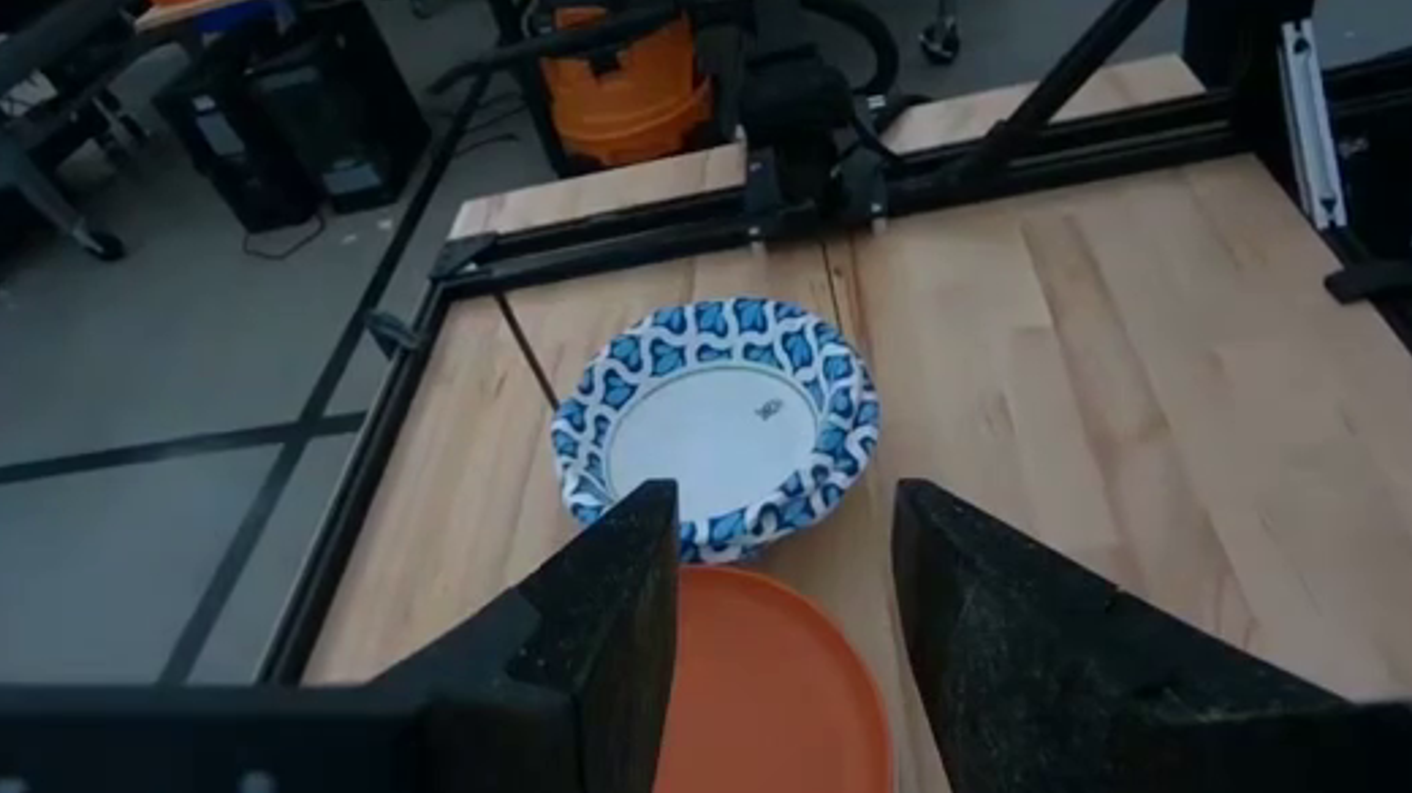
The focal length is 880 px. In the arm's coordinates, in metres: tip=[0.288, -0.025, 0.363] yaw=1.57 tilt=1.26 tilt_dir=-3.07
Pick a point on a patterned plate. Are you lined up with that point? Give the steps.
Patterned plate: pixel (715, 416)
Going straight down, the gripper lands: below the image
Error right in the image ≈ -0.077 m
Error up in the image ≈ 0.343 m
Image right, in the arm's axes = (cos(yaw), sin(yaw)) = (cos(1.57), sin(1.57)) = (0.001, 1.000)
Image up, in the arm's axes = (-sin(yaw), cos(yaw)) = (-1.000, 0.001)
Move = error right × image right + error up × image up = -0.077 × (0.001, 1.000) + 0.343 × (-1.000, 0.001) = (-0.343, -0.077) m
Target = tip + move = (0.288, -0.025) + (-0.343, -0.077) = (-0.055, -0.102) m
Length of the move = √((-0.343)² + (-0.077)²) = 0.352 m
Lined up (within 0.02 m)? 0.352 ≥ 0.02, so no
